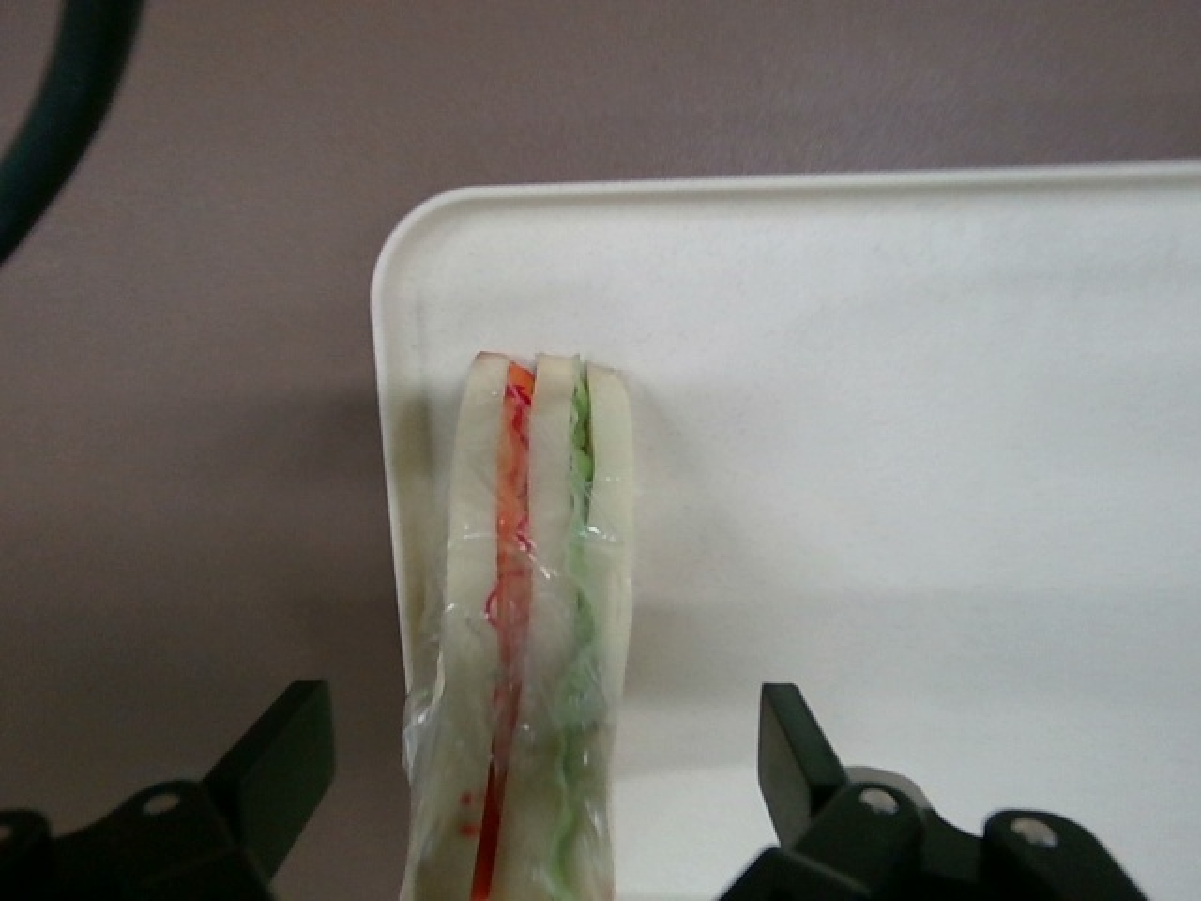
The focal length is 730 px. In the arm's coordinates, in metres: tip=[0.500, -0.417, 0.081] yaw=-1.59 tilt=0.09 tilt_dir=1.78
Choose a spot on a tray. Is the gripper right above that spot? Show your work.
Tray: at (914, 389)
Going straight down, the gripper lands at: (556, 676)
Gap right in the image ≈ 0.100 m
Gap up in the image ≈ 0.061 m
Image right, in the arm's axes = (cos(yaw), sin(yaw)) = (cos(-1.59), sin(-1.59)) = (-0.019, -1.000)
Image up, in the arm's axes = (-sin(yaw), cos(yaw)) = (1.000, -0.019)
Move = gap right × image right + gap up × image up = 0.100 × (-0.019, -1.000) + 0.061 × (1.000, -0.019) = (0.059, -0.101) m
Target = tip + move = (0.500, -0.417) + (0.059, -0.101) = (0.559, -0.518) m
Distance to move = √(0.059² + (-0.101)²) = 0.117 m
Lined up (within 0.02 m)? 0.117 ≥ 0.02, so no
